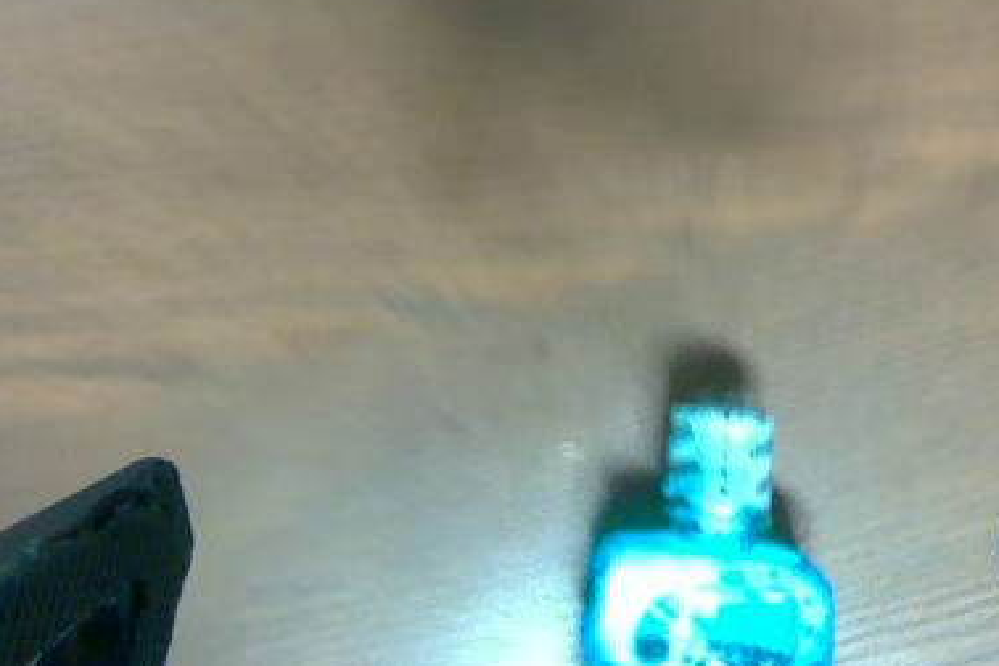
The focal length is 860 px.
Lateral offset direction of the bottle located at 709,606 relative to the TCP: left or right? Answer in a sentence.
The lateral correction needed for the bottle located at 709,606 is to the right.
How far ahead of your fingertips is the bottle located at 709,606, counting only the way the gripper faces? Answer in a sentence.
To be level with the bottle located at 709,606, the gripper must still advance 9.8 centimetres.
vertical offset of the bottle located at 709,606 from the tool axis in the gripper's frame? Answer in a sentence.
The TCP, moving up or down in the gripper's frame to center on the bottle located at 709,606, needs to go 13.7 centimetres down.
